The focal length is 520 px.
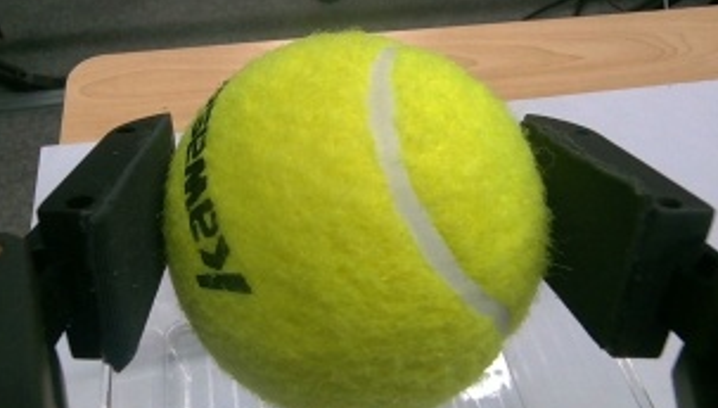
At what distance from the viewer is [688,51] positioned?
424 millimetres

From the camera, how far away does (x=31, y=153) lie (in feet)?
3.421

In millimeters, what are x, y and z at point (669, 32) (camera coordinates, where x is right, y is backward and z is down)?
(250, -435, -139)

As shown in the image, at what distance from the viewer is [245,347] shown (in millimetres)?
80

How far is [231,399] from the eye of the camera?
0.689 feet

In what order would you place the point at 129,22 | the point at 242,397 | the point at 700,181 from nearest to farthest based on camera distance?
the point at 242,397 → the point at 700,181 → the point at 129,22

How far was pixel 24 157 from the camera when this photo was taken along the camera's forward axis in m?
1.032

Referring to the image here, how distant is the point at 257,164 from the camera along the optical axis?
76mm

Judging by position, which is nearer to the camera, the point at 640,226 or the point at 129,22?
the point at 640,226

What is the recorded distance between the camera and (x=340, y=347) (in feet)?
0.244

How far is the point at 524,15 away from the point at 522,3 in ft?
0.192

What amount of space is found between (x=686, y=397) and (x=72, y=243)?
92 millimetres

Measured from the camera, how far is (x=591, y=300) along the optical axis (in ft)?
0.300

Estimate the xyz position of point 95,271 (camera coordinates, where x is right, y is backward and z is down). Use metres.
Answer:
(-0.039, -0.074, 0.010)

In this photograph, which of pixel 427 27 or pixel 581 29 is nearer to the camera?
pixel 581 29

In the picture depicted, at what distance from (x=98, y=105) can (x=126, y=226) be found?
28.7 cm

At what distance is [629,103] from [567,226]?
29.2 cm

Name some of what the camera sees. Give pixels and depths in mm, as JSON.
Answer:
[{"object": "yellow tennis ball", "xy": [356, 221], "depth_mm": 72}]
